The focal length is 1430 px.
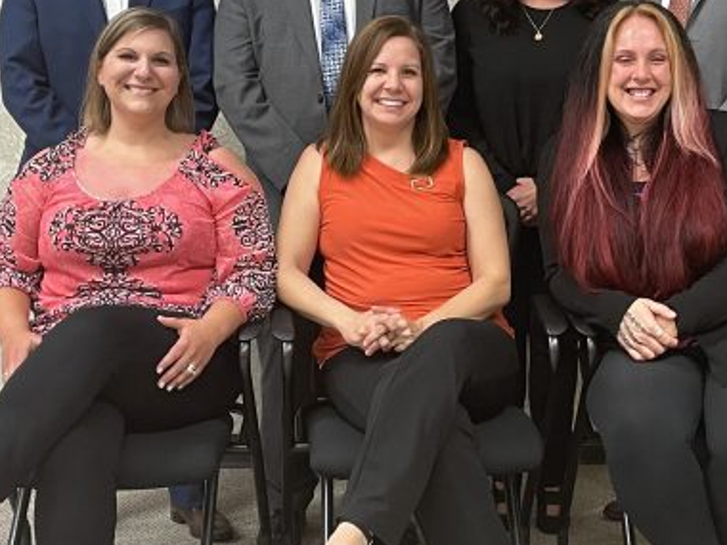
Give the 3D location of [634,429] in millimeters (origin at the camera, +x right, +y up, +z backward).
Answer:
(530, -307, -2775)

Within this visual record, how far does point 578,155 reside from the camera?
3.04 m

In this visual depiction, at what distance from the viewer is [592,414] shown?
9.54 ft

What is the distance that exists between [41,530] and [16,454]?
16 cm

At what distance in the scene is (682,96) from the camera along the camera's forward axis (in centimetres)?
297

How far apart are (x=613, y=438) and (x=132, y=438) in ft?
3.13

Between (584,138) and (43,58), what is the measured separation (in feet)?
4.72

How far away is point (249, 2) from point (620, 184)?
1.12 meters

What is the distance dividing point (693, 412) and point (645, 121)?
631 millimetres

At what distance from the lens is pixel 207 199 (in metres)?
3.11

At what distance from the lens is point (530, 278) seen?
3654mm

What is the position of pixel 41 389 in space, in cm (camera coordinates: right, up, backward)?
(-60, -22, -266)

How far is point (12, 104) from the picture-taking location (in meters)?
3.61

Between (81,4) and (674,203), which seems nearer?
(674,203)

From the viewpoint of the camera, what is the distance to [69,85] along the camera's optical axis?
364cm

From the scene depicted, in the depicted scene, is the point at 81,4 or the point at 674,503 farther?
the point at 81,4

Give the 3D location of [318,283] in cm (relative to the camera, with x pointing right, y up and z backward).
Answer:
(-10, -3, -327)

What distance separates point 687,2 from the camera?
139 inches

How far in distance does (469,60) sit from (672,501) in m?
1.39

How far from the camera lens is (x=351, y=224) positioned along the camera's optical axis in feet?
10.4

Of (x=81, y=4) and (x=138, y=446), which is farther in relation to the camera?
(x=81, y=4)
